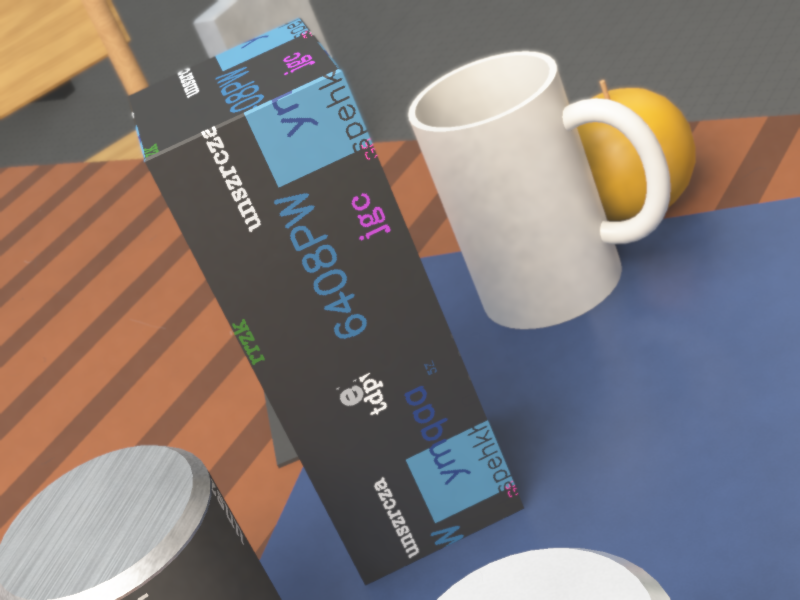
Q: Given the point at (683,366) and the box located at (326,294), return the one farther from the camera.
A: the point at (683,366)
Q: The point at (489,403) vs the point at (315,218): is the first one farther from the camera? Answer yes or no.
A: yes
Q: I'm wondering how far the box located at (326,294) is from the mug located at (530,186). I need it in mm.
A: 153 mm
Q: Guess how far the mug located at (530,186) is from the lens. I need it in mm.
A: 572 mm
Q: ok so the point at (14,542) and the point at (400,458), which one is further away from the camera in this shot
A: the point at (400,458)
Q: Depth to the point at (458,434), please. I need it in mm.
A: 490 mm
